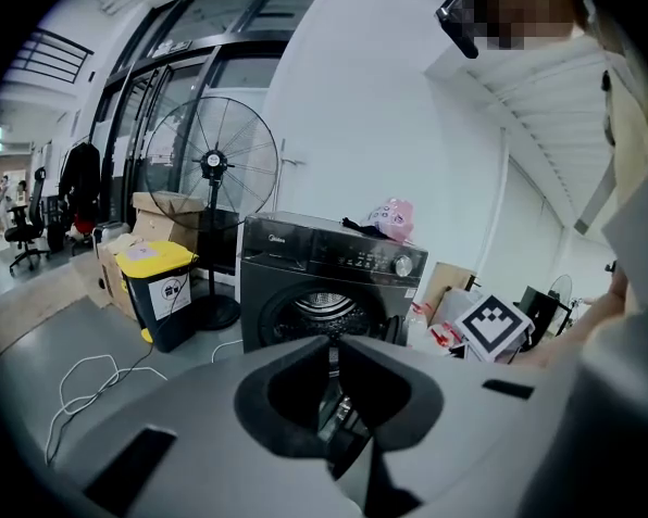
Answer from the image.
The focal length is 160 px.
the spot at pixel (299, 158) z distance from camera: 41.0 in
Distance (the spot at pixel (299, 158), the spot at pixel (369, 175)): 20.3 in
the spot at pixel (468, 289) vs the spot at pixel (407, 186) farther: the spot at pixel (468, 289)
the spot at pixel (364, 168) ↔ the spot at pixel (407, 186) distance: 14.4 in
